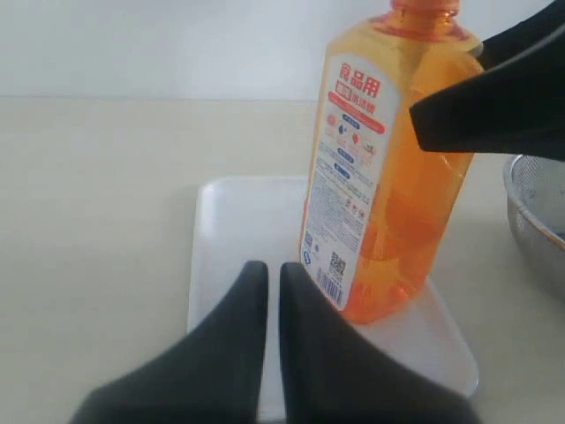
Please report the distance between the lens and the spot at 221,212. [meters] 0.454 meters.
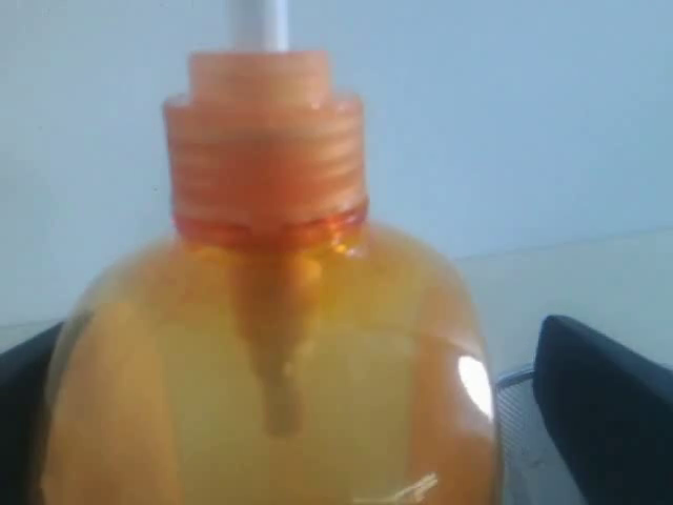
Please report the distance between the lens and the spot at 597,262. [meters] 0.559 meters.
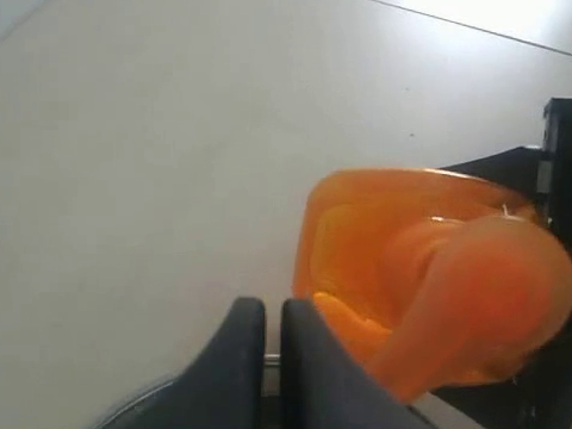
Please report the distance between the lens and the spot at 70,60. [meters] 0.575 meters.
